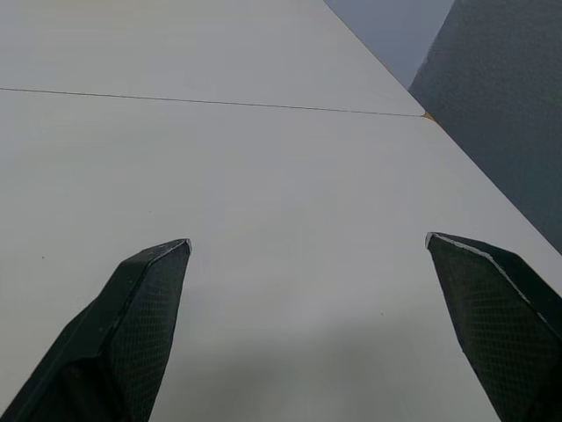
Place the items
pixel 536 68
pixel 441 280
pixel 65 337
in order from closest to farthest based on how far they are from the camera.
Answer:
pixel 65 337, pixel 441 280, pixel 536 68

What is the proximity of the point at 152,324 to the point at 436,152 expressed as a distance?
269 mm

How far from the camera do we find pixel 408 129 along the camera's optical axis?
0.295m

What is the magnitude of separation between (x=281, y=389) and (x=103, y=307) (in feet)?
0.220

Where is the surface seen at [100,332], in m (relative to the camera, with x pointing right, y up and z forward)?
(-0.031, -0.021, 0.060)

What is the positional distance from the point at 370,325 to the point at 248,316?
0.151 feet

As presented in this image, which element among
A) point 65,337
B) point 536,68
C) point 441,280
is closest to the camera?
point 65,337

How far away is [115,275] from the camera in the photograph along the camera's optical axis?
0.072 m

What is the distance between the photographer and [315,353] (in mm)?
121

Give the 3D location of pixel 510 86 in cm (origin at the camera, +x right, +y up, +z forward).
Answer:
(38.8, 20.7, 56.7)

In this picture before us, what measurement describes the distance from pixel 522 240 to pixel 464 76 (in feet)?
1.676

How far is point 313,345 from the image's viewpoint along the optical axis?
0.406ft

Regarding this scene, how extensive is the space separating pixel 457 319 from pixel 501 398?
2.0cm

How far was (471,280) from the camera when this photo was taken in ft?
0.260

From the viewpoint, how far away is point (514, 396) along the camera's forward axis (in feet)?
0.218

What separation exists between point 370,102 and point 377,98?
1.6 centimetres

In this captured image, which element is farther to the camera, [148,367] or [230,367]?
[230,367]

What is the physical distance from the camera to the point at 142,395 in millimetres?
69

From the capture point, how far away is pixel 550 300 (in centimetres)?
6.2

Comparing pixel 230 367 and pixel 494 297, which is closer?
pixel 494 297

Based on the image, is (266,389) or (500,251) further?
(266,389)

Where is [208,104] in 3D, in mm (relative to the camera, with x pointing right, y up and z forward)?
(-50, 78, 251)

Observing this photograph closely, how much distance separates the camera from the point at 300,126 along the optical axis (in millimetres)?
259
